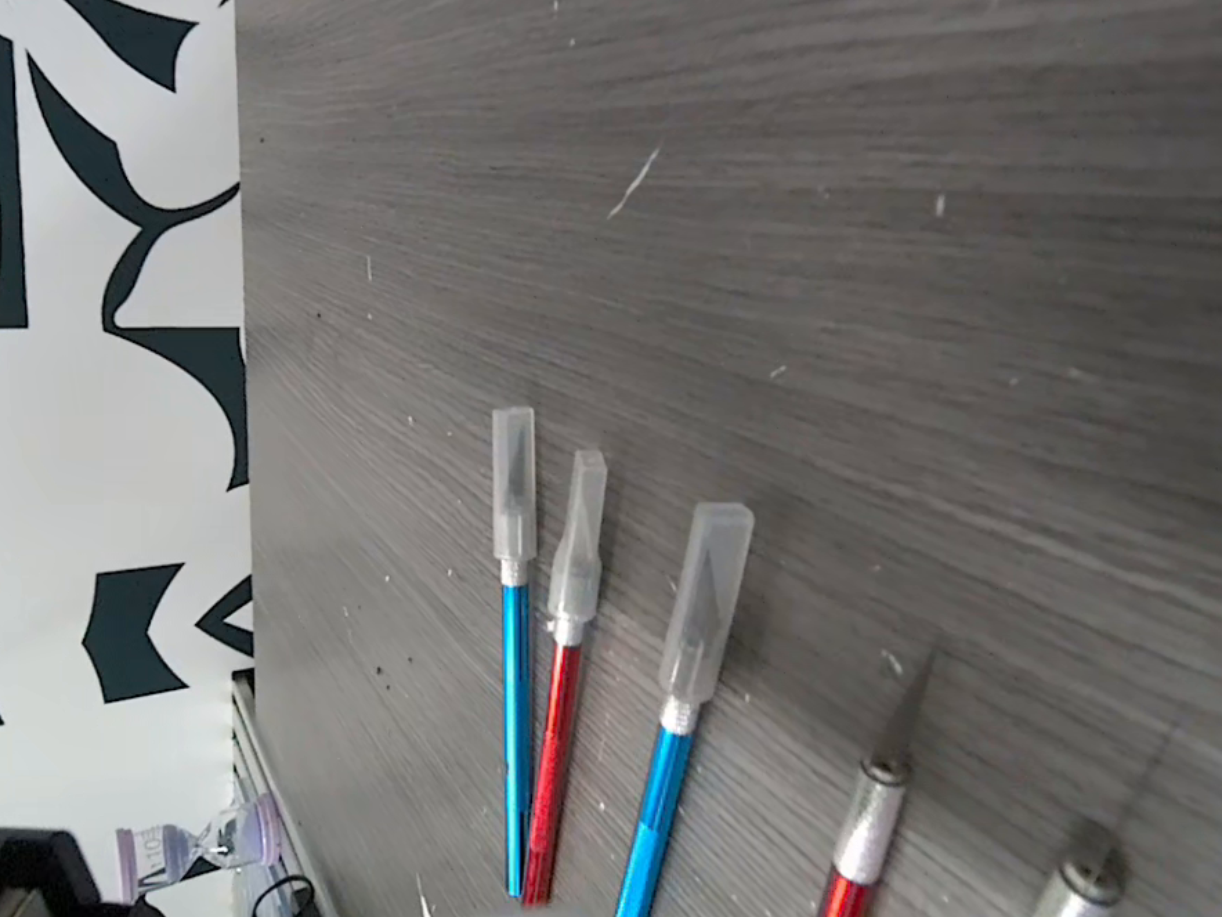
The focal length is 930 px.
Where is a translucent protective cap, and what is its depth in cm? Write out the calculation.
Pixel: (577, 556)
Edge pixels: (570, 626), (590, 452)
Apparent span = √((590 − 570)² + (626 − 452)²) = 175 px
Physical span ≈ 4.2 cm
Distance from the camera = focal length × physical span / apparent span = 930 × 4.2 / 175 = 22.3 cm
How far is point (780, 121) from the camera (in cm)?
17.2
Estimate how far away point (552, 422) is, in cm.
25.7
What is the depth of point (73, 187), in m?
0.584
